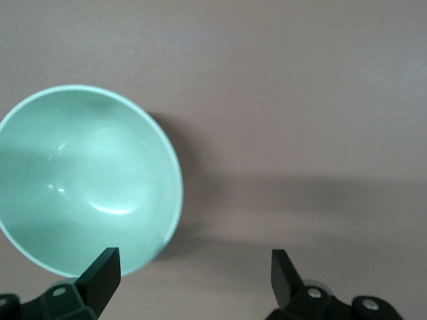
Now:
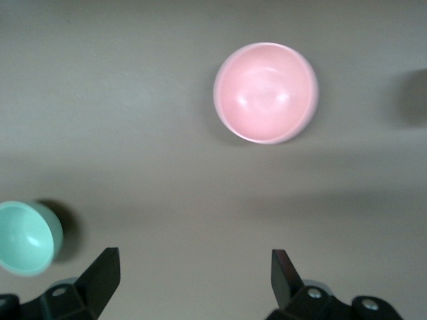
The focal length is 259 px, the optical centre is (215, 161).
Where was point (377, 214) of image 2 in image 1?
[411, 143]
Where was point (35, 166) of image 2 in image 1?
out of view
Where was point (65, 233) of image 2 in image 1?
out of view
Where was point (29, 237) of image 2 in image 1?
out of view
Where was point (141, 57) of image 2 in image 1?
out of view
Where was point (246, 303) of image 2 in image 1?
[137, 296]
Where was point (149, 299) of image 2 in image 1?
out of view
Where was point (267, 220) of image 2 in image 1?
[199, 129]
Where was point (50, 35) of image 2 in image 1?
out of view
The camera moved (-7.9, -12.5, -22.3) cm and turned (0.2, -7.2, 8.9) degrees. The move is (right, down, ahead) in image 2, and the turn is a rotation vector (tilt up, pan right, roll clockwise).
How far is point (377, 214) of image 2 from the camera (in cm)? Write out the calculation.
Same point in image 1: (411, 143)
Lens distortion: small
Without the rotation = (411, 143) rotated by (-0.2, 7.2, -8.9) degrees = (462, 106)
Shift in y = 106 - 214 = -108 px
Pixels from centre = 106 - 161 = -55 px
Depth = (focal length * move down - pixels from centre * move ahead) / shift = (259 * (-12.5) - (-55) * (-22.3)) / (-108) = (-3237.5 - 1226.5) / (-108) = -4464 / (-108) = 41.3 cm
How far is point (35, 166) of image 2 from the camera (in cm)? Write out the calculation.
Same point in image 1: out of view, so can't triangulate
Estimated depth ~ 48.5 cm
